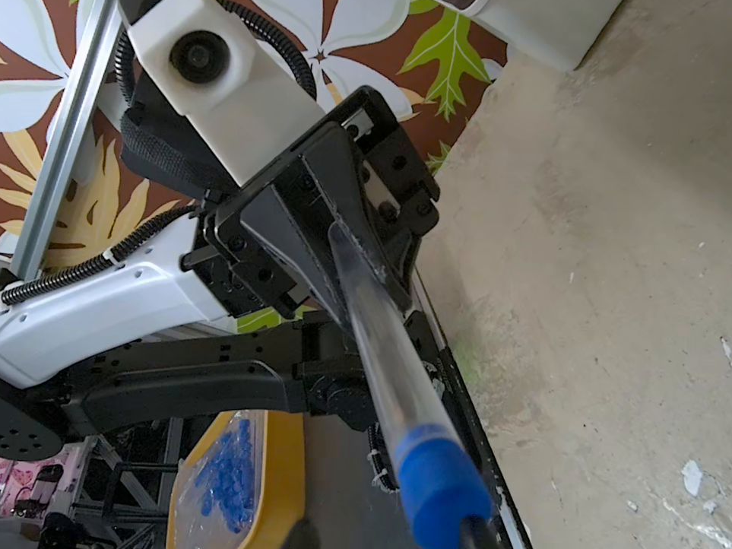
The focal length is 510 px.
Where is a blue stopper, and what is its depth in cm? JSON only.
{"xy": [444, 493], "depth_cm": 9.3}
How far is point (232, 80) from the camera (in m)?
0.199
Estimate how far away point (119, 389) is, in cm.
41.1
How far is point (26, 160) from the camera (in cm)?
60.2
